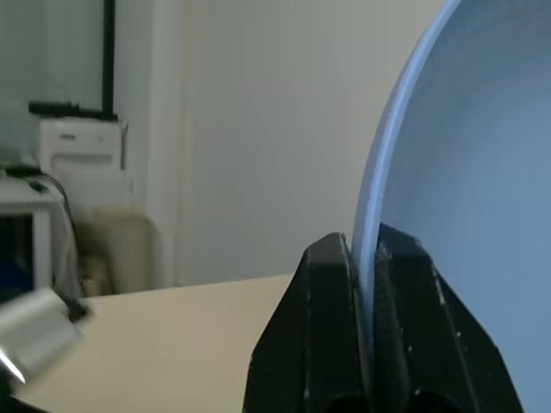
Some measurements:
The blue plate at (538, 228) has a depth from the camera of 128 mm.
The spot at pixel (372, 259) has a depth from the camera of 77 mm.
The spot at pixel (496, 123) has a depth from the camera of 122 mm.
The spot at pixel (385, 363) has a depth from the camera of 67 mm.
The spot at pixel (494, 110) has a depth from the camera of 121 mm.
